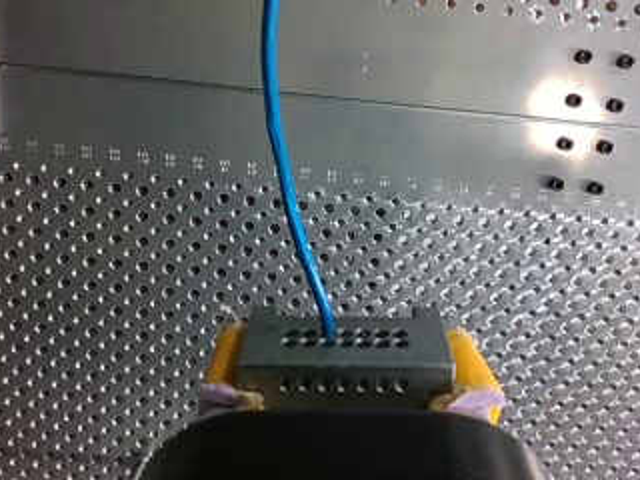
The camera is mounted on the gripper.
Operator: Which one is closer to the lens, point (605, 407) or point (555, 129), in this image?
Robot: point (555, 129)
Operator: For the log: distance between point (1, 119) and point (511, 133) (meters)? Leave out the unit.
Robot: 0.367
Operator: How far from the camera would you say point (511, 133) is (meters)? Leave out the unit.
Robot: 0.437
